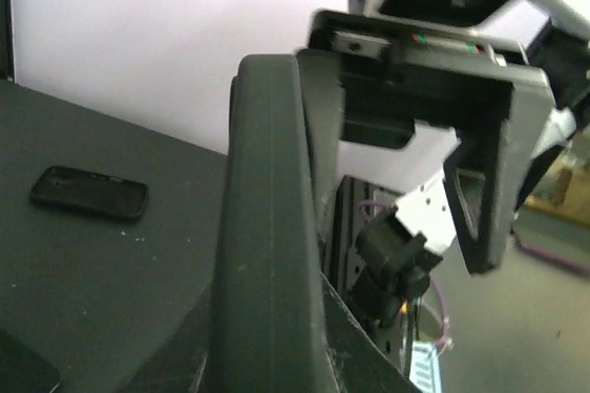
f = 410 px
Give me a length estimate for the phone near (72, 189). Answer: approx. 154 mm
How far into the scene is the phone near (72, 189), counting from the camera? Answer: approx. 581 mm
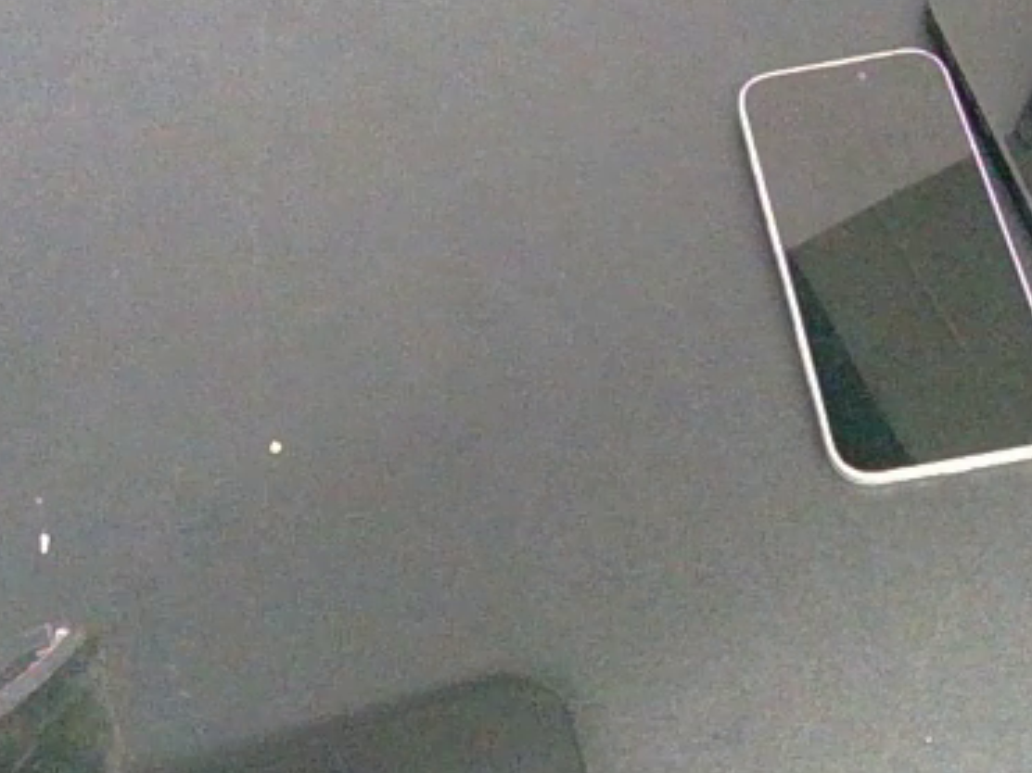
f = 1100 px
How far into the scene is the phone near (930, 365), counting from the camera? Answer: approx. 324 mm
